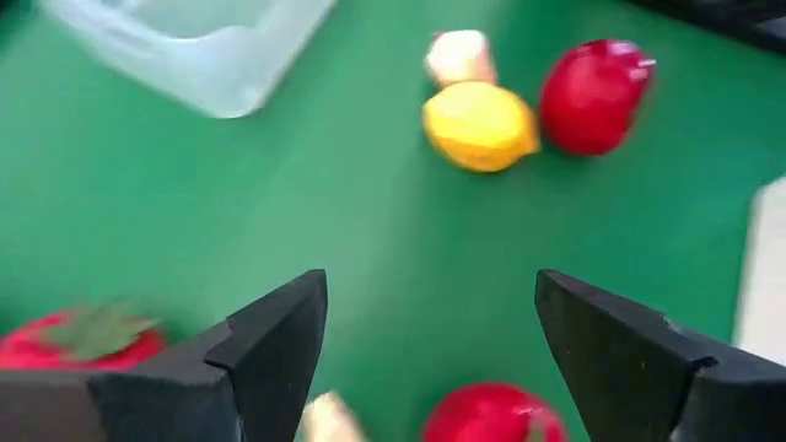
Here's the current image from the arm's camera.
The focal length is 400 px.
<question>Which way along the image's horizontal axis does the red fruit at (602, 74) need to go to meet the yellow lemon? Reply with left or right. Return JSON.</question>
<answer>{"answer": "left"}</answer>
<question>If the white bin at (211, 49) stays put, which way does the red fruit at (602, 74) go to reach it, right or left? Return JSON.</question>
<answer>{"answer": "left"}</answer>
<question>Moving the white bin at (211, 49) toward the yellow lemon: up or down, as seen in the picture? Return JSON.</question>
<answer>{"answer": "down"}</answer>
